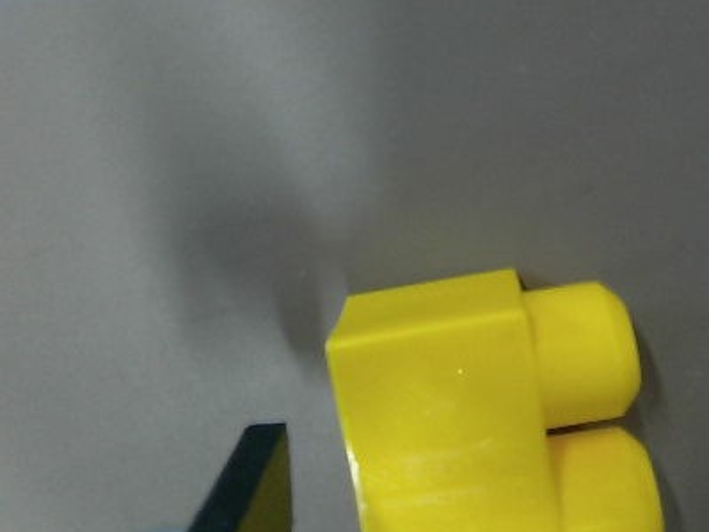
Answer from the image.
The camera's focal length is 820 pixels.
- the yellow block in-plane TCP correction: Left 16 millimetres; up 16 millimetres
